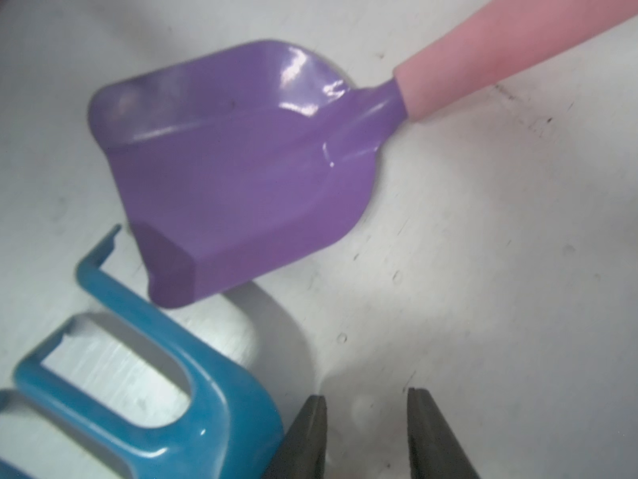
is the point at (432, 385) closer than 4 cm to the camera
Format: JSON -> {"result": false}
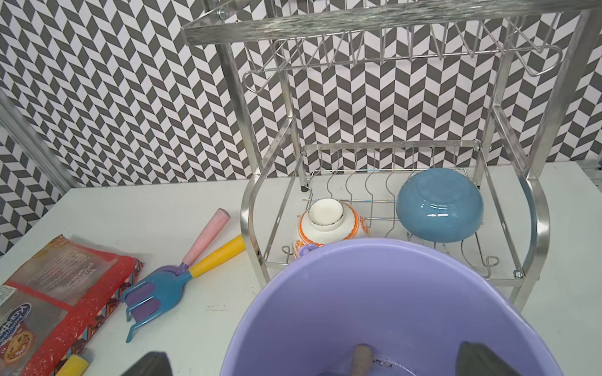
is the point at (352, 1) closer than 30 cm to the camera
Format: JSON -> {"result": false}
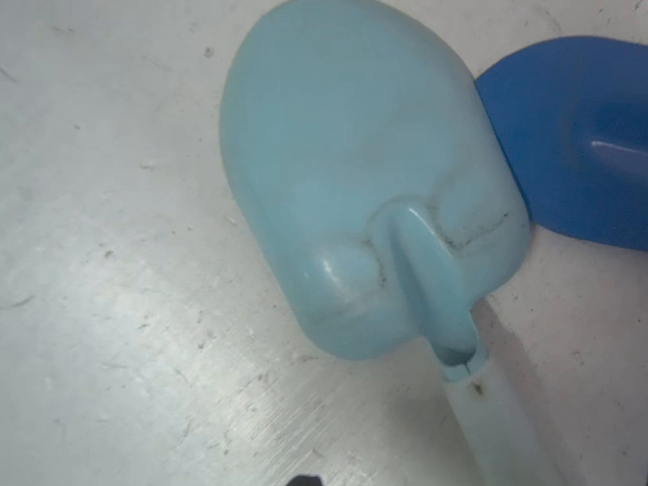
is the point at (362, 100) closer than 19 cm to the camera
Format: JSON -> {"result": true}
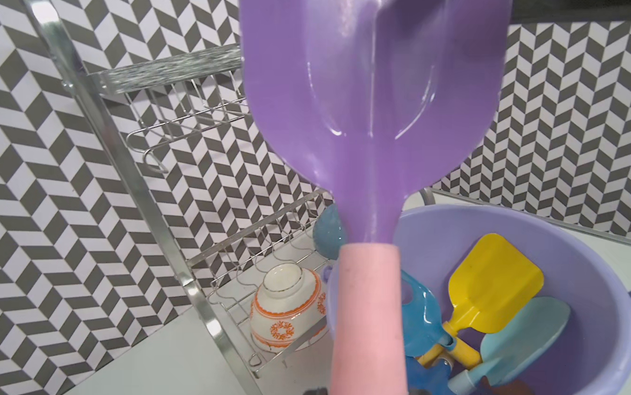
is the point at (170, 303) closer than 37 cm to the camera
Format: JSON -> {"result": false}
